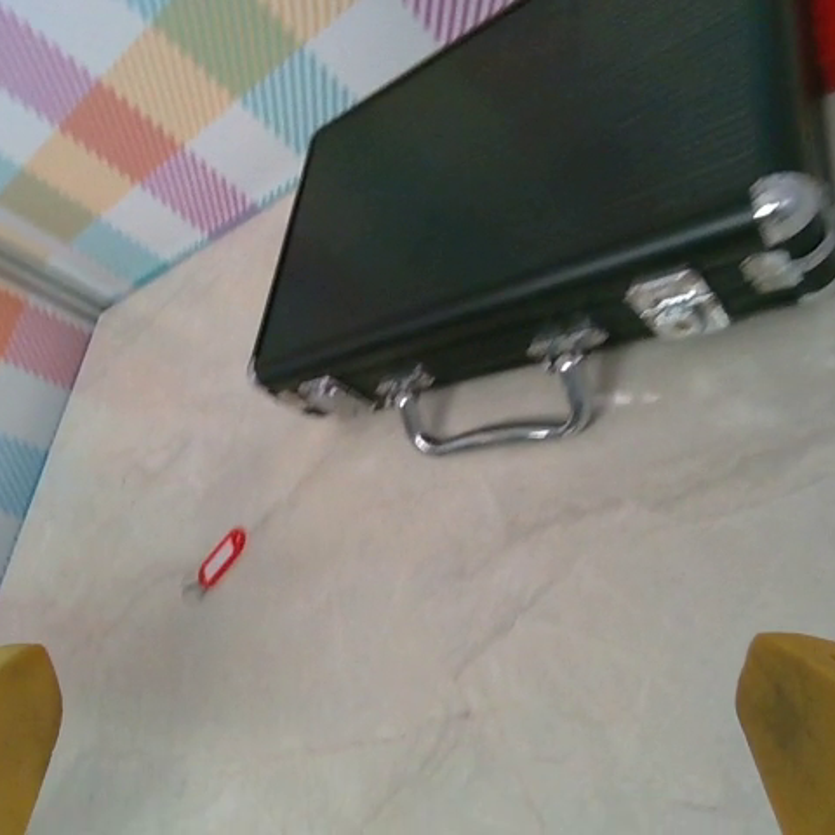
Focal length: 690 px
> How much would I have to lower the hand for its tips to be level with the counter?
The tips are 7.3 in up.
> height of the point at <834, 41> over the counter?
Its height is 0.8 in.
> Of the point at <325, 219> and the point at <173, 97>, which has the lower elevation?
The point at <325, 219> is lower.
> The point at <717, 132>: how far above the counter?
Its height is 2.6 in.
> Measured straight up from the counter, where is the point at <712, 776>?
Its height is 0.0 in.
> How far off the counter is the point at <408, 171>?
Its height is 2.6 in.
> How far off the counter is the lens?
It's 10.2 in up.
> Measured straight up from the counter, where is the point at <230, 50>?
Its height is 4.4 in.
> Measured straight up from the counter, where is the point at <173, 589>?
Its height is 0.0 in.
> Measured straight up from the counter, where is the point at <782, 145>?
Its height is 2.5 in.
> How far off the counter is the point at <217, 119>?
Its height is 3.0 in.
